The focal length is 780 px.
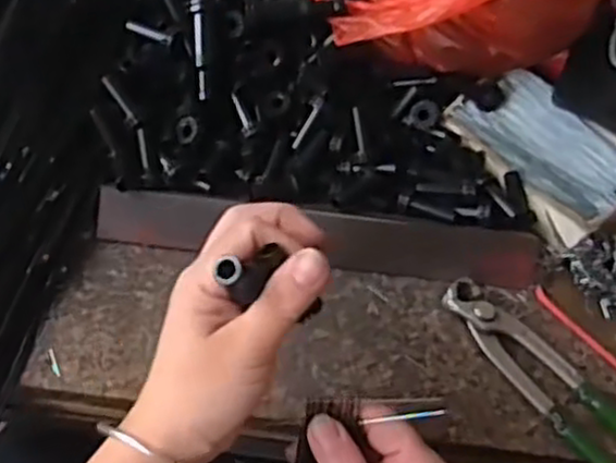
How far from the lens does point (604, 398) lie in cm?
51.1

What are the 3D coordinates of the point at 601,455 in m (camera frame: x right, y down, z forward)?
(0.168, 0.132, 0.480)

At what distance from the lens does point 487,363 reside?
50.9 centimetres

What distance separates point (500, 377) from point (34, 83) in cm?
35.0

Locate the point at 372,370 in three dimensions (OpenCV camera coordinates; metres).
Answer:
(0.039, 0.087, 0.490)

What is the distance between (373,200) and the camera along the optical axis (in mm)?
537

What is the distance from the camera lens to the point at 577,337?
0.532 m

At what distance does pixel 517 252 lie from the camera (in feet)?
1.802

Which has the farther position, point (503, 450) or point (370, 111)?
point (370, 111)

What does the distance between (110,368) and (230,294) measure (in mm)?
152

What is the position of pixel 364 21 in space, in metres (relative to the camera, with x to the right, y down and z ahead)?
(0.035, -0.139, 0.538)

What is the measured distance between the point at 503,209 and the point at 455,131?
6.4 centimetres

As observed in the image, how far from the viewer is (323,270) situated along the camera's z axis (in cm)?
33.5

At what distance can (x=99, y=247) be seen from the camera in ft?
1.647

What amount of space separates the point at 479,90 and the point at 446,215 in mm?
104

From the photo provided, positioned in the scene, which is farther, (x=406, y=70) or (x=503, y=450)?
(x=406, y=70)

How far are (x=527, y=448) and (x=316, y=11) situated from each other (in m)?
0.307

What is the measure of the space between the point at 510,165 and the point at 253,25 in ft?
0.649

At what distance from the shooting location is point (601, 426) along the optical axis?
19.51 inches

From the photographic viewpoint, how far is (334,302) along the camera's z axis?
51.2 centimetres

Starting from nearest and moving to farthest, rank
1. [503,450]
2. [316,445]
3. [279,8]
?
[316,445] < [503,450] < [279,8]

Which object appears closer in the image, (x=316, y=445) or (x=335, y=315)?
(x=316, y=445)

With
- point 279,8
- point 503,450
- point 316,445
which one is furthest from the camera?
point 279,8
